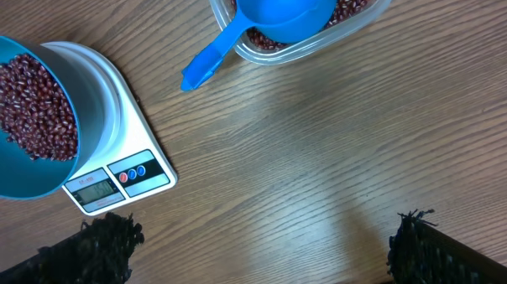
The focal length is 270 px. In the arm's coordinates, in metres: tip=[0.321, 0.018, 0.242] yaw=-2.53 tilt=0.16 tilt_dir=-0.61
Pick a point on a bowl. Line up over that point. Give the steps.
Bowl: at (24, 183)
Where the gripper would land: (278, 105)
Gap right in the image ≈ -0.275 m
Gap up in the image ≈ -0.078 m
Image right, in the arm's axes = (cos(yaw), sin(yaw)) = (cos(-2.53), sin(-2.53)) = (-0.819, -0.574)
Image up, in the arm's axes = (-sin(yaw), cos(yaw)) = (0.574, -0.819)
Move = gap right * image right + gap up * image up = -0.275 * (-0.819, -0.574) + (-0.078) * (0.574, -0.819) = (0.180, 0.222) m
Goal = tip + move = (0.321, 0.018) + (0.180, 0.222) = (0.501, 0.240) m
Length of the move = sqrt(0.180^2 + 0.222^2) = 0.286 m
Lined up to begin with (within 0.02 m)? 0.286 >= 0.02, so no
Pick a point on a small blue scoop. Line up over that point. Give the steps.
Small blue scoop: at (281, 7)
Where the gripper would land: (278, 105)
Gap right in the image ≈ 0.002 m
Gap up in the image ≈ 0.100 m
Image right, in the arm's axes = (cos(yaw), sin(yaw)) = (cos(-2.53), sin(-2.53)) = (-0.819, -0.574)
Image up, in the arm's axes = (-sin(yaw), cos(yaw)) = (0.574, -0.819)
Move = gap right * image right + gap up * image up = 0.002 * (-0.819, -0.574) + 0.100 * (0.574, -0.819) = (0.056, -0.083) m
Goal = tip + move = (0.321, 0.018) + (0.056, -0.083) = (0.377, -0.065) m
Length of the move = sqrt(0.056^2 + (-0.083)^2) = 0.100 m
Lined up to begin with (within 0.02 m)? 0.100 >= 0.02, so no
